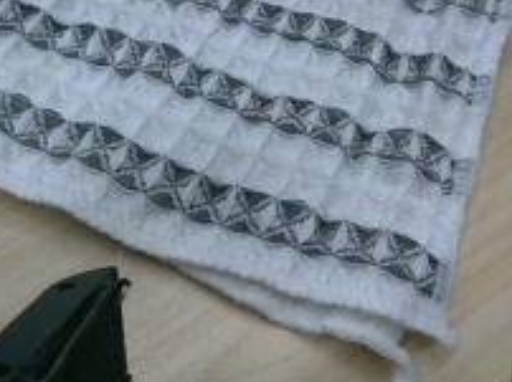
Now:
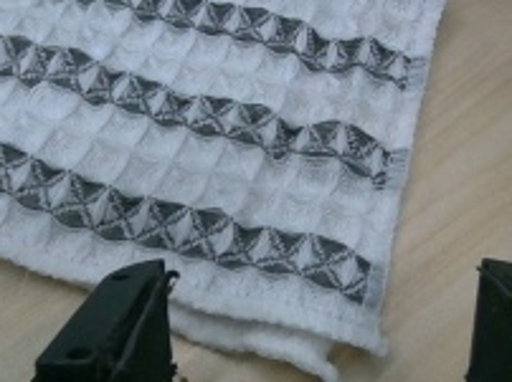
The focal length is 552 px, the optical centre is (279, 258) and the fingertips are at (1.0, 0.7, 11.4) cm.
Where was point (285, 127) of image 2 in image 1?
[360, 131]
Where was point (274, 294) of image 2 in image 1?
[353, 282]
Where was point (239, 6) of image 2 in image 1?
[319, 16]
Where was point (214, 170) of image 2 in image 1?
[296, 165]
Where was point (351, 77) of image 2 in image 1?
[422, 89]
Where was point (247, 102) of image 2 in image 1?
[326, 105]
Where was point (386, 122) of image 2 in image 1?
[454, 134]
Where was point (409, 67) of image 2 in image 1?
[475, 84]
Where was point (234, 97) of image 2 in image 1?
[314, 100]
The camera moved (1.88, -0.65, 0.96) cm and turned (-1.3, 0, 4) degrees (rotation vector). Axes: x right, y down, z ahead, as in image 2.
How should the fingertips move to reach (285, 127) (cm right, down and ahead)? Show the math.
Match in image 1: (360, 131)
Lens distortion: small
Corrected for the turn = (360, 131) rotated by (1.3, 0, -4) degrees = (351, 112)
Shift in x = 351 − 285 = 66 px
Pixels from centre = 351 − 279 = 72 px
Depth = (focal length × move right − pixels from centre × move ahead) ÷ shift = (552 × 1.88 − 72 × 0.96) ÷ 66 = (1037.76 − 69.12) ÷ 66 = 968.64 ÷ 66 = 14.7 cm
Right of the camera = (x − centre x) × depth ÷ focal length = (285 − 279) × 14.7 ÷ 552 = 0.2 cm
Down from the camera = (y − centre y) × depth ÷ focal length = (127 − 258) × 14.7 ÷ 552 = -3.5 cm
From the fingertips = (right, down, depth) − fingertips = (0.2, -3.5, 14.7) − (1.0, 0.7, 11.4) = (-0.8, -4.2, 3.3) cm
Would closing now pinch that exact spot? no
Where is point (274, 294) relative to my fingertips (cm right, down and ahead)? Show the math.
Match in image 1: (353, 282)
Lens distortion: small
Corrected for the turn = (353, 282) rotated by (1.3, 0, -4) degrees = (354, 264)
Shift in x = 354 − 274 = 80 px
Pixels from centre = 354 − 279 = 75 px
Depth = (focal length × move right − pixels from centre × move ahead) ÷ shift = (552 × 1.88 − 75 × 0.96) ÷ 80 = (1037.76 − 72) ÷ 80 = 965.76 ÷ 80 = 12.1 cm
Right of the camera = (x − centre x) × depth ÷ focal length = (274 − 279) × 12.1 ÷ 552 = -0.1 cm
Down from the camera = (y − centre y) × depth ÷ focal length = (294 − 258) × 12.1 ÷ 552 = 0.8 cm
From the fingertips = (right, down, depth) − fingertips = (-0.1, 0.8, 12.1) − (1.0, 0.7, 11.4) = (-1.1, 0.1, 0.7) cm
Would closing now pinch that exact spot? maybe
